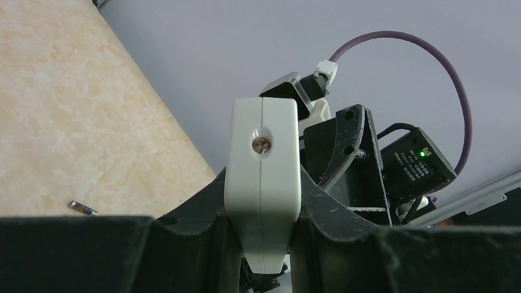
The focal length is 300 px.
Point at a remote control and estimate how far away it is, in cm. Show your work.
Location: (262, 169)
Opposite edges: (224, 185), (300, 185)
Span in the image = 300 − 224 = 76 px
Actual span ≈ 1.9 cm
Depth = focal length × actual span ÷ span in the image = 300 × 1.9 ÷ 76 = 7.5 cm
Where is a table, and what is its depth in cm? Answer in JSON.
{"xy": [29, 100], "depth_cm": 48.6}
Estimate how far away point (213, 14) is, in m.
0.80
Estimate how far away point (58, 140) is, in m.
0.49
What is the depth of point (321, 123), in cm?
25.3
